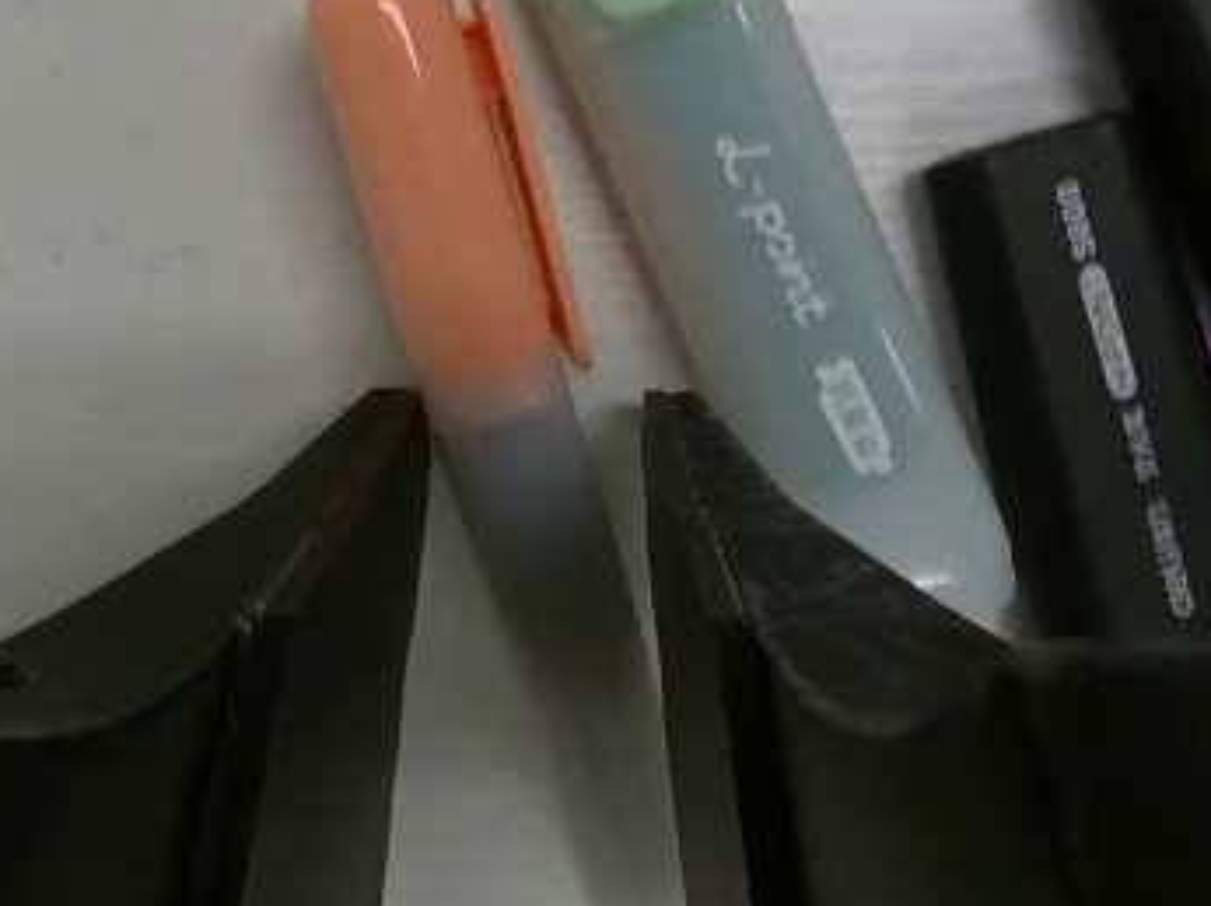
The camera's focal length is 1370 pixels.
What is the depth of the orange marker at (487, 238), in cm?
13.5
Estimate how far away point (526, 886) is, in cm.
15.4
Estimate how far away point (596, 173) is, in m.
0.15
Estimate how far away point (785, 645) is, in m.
0.08
